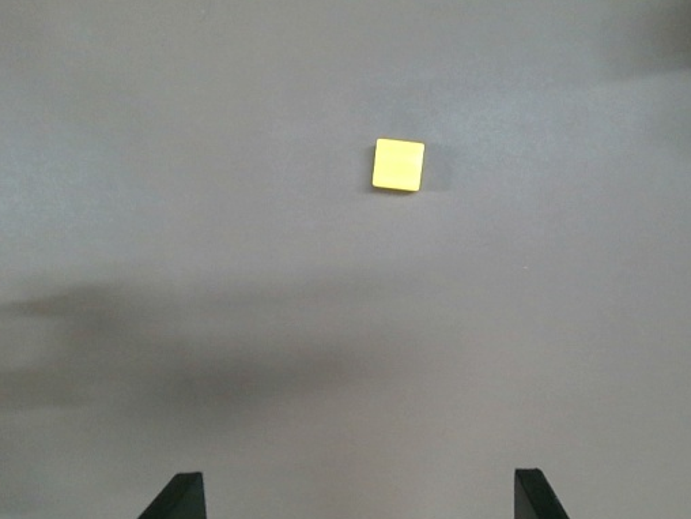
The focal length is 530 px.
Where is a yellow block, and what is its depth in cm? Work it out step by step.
Position in the image: (396, 160)
Opposite edges: (395, 188), (401, 140)
Span in pixels = √((401 - 395)² + (188 - 140)²) = 48 px
Actual span ≈ 4.9 cm
Distance = focal length × actual span / span in pixels = 530 × 4.9 / 48 = 54.1 cm
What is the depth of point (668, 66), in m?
0.57
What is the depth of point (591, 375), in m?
0.63
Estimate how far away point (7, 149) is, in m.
0.59
